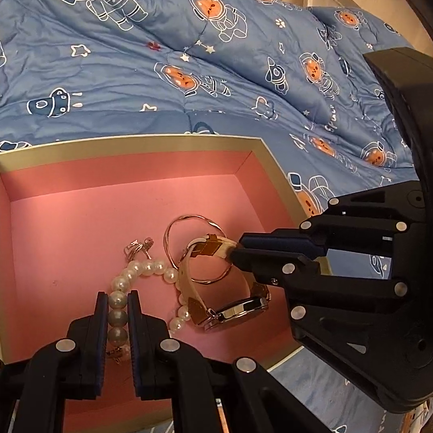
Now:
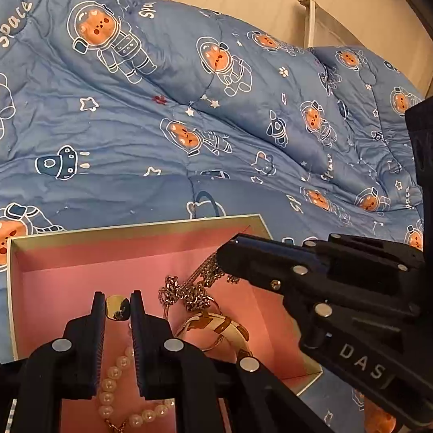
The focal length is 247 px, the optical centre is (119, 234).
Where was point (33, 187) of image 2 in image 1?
[24, 126]
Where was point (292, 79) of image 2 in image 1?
[289, 30]
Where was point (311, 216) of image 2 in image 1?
[317, 157]
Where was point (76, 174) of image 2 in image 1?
[68, 112]
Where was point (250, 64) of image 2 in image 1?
[244, 13]
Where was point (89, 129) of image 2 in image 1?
[81, 72]
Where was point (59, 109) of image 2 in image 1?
[50, 56]
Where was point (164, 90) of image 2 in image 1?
[157, 36]
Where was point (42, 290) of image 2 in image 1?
[30, 217]
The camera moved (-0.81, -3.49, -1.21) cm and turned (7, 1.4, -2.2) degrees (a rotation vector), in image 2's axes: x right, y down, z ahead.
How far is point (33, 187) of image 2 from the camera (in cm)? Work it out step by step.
Match in image 1: (24, 126)
Lens distortion: too large to triangulate
Depth by eye ~ 22.9 cm
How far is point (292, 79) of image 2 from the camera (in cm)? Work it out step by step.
Match in image 1: (289, 30)
Lens distortion: too large to triangulate
Depth by eye ~ 31.4 cm
